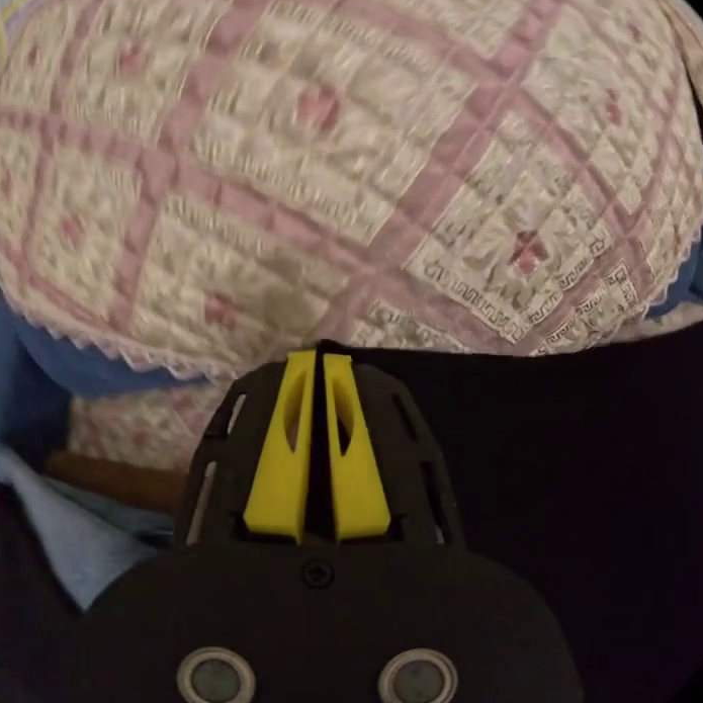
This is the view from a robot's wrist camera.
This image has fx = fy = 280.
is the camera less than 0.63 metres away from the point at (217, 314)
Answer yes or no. Yes.
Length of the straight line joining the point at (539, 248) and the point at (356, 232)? The distance is about 17.0 centimetres.
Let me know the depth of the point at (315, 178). 19.5 centimetres, roughly.
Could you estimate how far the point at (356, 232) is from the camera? Roughly 21.7 centimetres.
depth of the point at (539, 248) It's 22.3 centimetres away.
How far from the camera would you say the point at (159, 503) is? Roughly 28.6 centimetres from the viewpoint.
